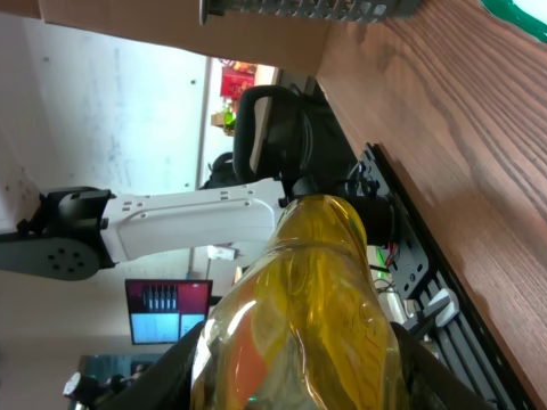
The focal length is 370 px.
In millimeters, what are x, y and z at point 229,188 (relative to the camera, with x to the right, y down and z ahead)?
(-48, -19, 419)

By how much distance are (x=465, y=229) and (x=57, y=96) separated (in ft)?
9.859

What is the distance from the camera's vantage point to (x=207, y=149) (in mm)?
2995

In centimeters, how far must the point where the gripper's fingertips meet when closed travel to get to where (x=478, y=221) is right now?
31.9

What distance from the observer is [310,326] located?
0.230 feet

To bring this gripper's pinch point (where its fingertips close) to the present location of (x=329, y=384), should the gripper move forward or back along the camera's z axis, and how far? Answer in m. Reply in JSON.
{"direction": "back", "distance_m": 0.031}

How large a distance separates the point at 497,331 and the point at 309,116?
1.530 metres

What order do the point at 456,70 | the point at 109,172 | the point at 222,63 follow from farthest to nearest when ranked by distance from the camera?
the point at 109,172 > the point at 222,63 > the point at 456,70

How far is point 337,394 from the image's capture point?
0.208 ft

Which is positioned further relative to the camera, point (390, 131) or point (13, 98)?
point (13, 98)

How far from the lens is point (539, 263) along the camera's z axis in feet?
0.915

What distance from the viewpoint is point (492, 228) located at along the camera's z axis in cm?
32.8

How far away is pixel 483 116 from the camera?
348mm

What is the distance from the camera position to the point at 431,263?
0.384 meters

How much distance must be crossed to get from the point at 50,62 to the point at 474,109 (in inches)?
113.79

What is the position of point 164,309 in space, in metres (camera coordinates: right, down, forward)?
(-0.565, 0.546, 1.978)

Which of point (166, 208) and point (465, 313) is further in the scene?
point (166, 208)

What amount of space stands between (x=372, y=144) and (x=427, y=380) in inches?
21.60

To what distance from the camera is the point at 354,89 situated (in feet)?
2.159

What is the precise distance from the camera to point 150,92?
2.700 metres

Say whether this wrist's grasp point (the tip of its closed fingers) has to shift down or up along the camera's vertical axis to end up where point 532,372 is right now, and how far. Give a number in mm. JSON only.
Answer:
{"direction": "down", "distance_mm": 100}

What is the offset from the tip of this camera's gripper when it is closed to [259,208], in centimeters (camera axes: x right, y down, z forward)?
(-2.1, -3.0, 29.6)

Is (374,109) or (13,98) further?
(13,98)

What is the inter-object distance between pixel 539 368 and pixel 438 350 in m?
0.110

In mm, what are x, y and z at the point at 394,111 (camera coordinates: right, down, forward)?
(174, -135, 517)

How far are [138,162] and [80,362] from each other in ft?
6.712

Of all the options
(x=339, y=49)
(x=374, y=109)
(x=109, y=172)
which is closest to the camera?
(x=374, y=109)
